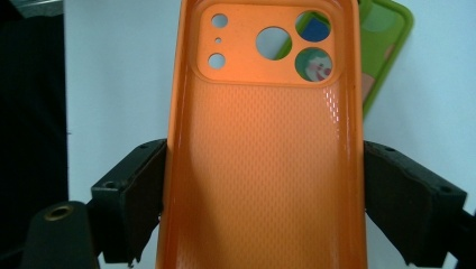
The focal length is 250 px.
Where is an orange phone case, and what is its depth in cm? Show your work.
Location: (263, 188)
Endpoints: (168, 134), (362, 134)
Span in pixels = 362 − 168 = 194 px
True span ≈ 6.7 cm
Depth = focal length × true span ÷ span in pixels = 250 × 6.7 ÷ 194 = 8.6 cm
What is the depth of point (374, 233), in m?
0.15
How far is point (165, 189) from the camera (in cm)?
8.1
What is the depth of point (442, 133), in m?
0.17
